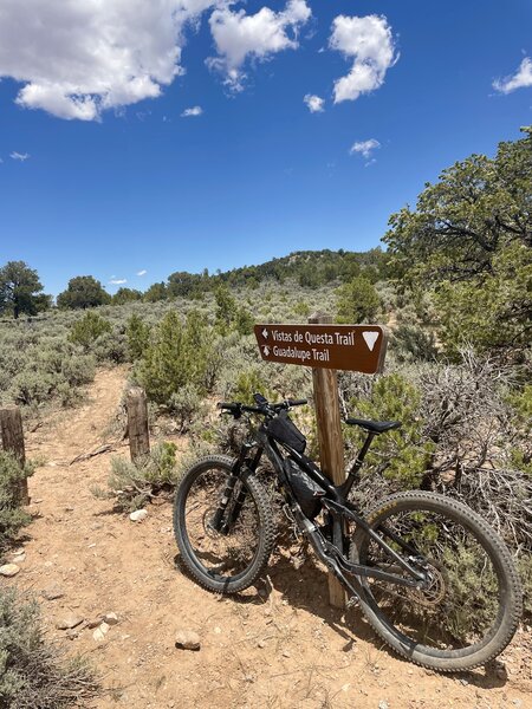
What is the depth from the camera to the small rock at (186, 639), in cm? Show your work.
Opposite edges: (174, 640), (200, 640)
Real span across the line of sight ≈ 15.6 cm
Span in pixels = 200 - 174 = 26 px
Focal length ≈ 420 px
Distance = focal length * real span / span in pixels = 420 * 15.6 / 26 = 252.0 cm
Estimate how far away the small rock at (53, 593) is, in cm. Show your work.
Opposite edges: (42, 597), (63, 590)
Real span across the line of sight ≈ 16.2 cm
Span in pixels = sqrt((63 - 42)^2 + (597 - 590)^2) = 22 px
Distance = focal length * real span / span in pixels = 420 * 16.2 / 22 = 309.3 cm
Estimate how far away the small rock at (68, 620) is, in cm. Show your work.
Opposite edges: (58, 629), (81, 616)
Real span across the line of sight ≈ 17.5 cm
Span in pixels = sqrt((81 - 58)^2 + (629 - 616)^2) = 26 px
Distance = focal length * real span / span in pixels = 420 * 17.5 / 26 = 282.7 cm
